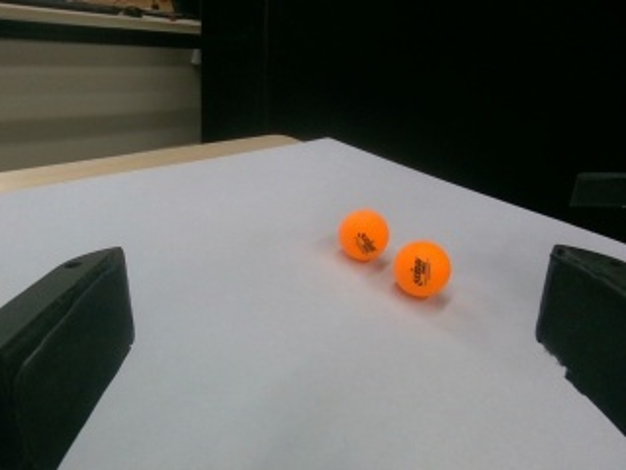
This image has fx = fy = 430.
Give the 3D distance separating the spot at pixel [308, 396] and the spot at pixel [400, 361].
~65 mm

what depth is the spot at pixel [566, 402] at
~247 mm

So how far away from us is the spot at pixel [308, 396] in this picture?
~217 mm

